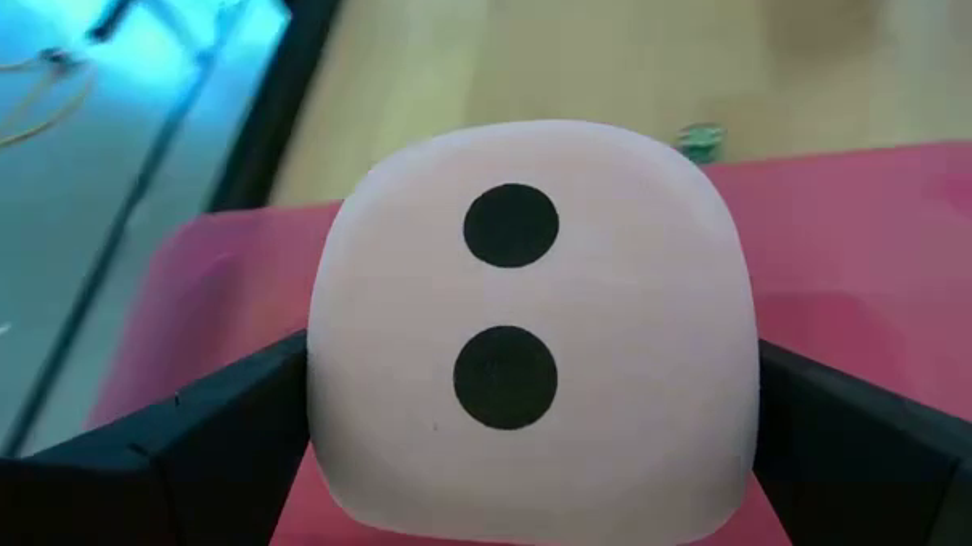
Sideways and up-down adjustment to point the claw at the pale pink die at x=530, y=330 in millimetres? right 3; up 9
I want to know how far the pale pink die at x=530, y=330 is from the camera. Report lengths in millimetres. 99
